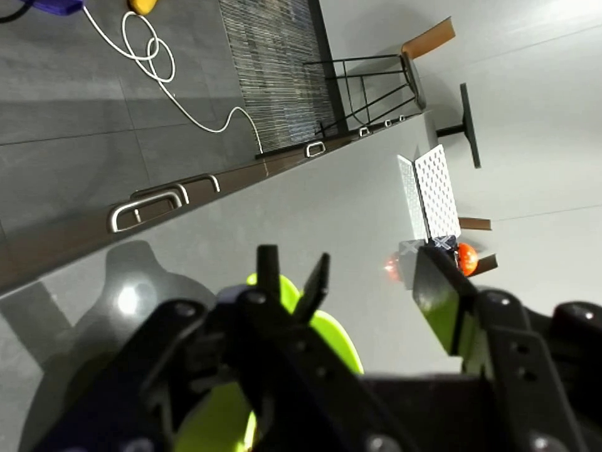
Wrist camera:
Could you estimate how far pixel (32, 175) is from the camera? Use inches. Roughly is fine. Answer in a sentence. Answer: Along the camera's viewing axis, pixel (32, 175) is 47 inches out.
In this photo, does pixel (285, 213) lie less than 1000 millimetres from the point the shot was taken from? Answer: Yes.
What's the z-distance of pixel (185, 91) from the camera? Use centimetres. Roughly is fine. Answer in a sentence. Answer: In camera coordinates, pixel (185, 91) has a depth of 191 centimetres.
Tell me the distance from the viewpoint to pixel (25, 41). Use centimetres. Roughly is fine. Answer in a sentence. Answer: Looking through the camera, pixel (25, 41) is about 124 centimetres away.
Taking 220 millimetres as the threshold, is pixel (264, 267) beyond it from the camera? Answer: No.
